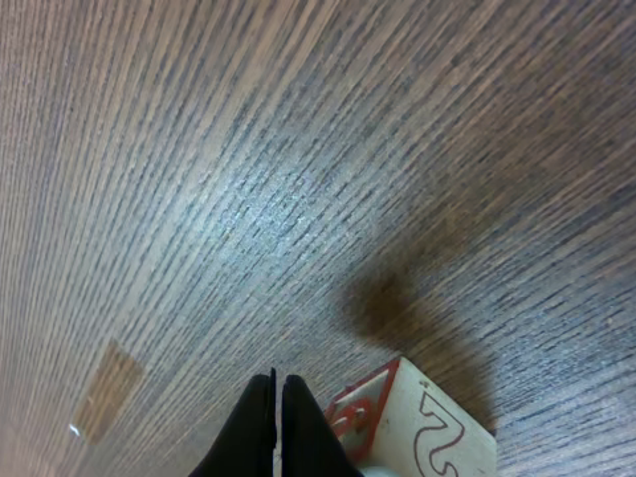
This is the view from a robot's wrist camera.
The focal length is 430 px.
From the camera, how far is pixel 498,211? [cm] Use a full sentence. Pixel 498,211 lies at roughly 8.2 cm from the camera.
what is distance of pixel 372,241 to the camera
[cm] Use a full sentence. In camera coordinates, pixel 372,241 has a depth of 9.4 cm.
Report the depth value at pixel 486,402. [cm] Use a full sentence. The depth of pixel 486,402 is 10.1 cm.
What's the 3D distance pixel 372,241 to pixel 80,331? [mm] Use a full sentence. Going straight from pixel 372,241 to pixel 80,331 covers 126 mm.
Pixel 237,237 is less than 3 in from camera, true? no
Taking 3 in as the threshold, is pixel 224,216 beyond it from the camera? yes
